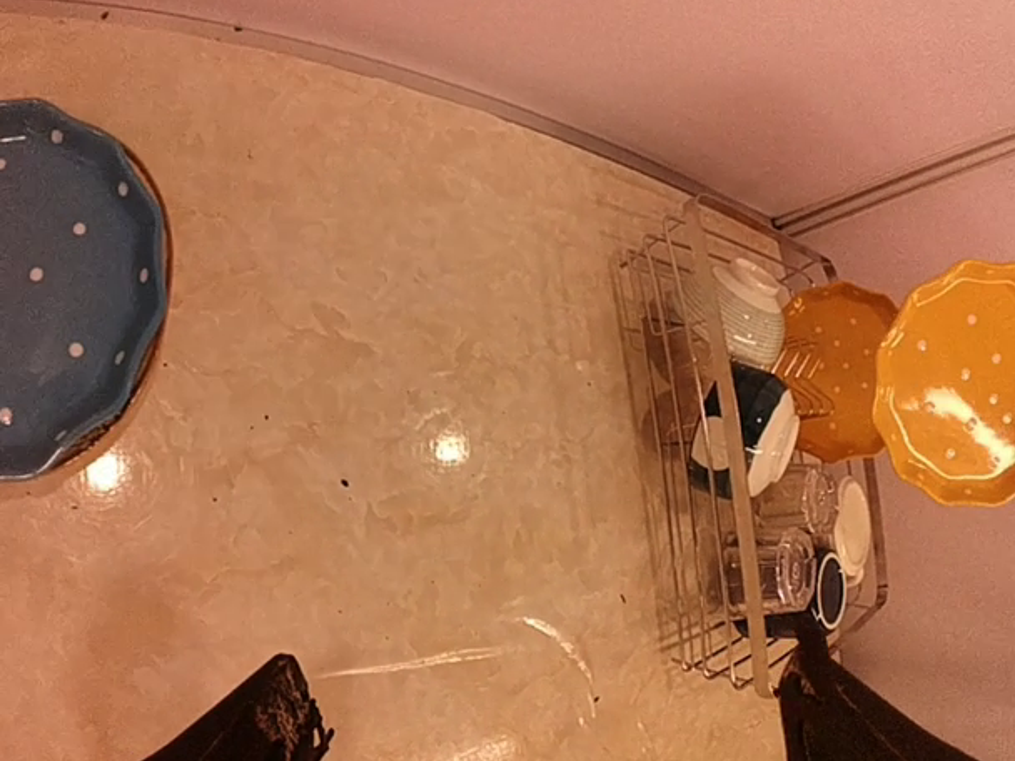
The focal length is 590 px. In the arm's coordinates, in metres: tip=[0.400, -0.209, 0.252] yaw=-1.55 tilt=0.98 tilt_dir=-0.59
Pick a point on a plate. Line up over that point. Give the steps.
Plate: at (977, 336)
Where the gripper would land: (244, 599)
Gap right in the image ≈ 0.406 m
Gap up in the image ≈ 0.163 m
Image right, in the arm's axes = (cos(yaw), sin(yaw)) = (cos(-1.55), sin(-1.55)) = (0.021, -1.000)
Image up, in the arm's axes = (-sin(yaw), cos(yaw)) = (1.000, 0.021)
Move = gap right × image right + gap up × image up = 0.406 × (0.021, -1.000) + 0.163 × (1.000, 0.021) = (0.172, -0.403) m
Target = tip + move = (0.400, -0.209) + (0.172, -0.403) = (0.572, -0.612) m
Distance to move = √(0.172² + (-0.403)²) = 0.438 m
Lined up already (within 0.02 m)? 0.438 ≥ 0.02, so no
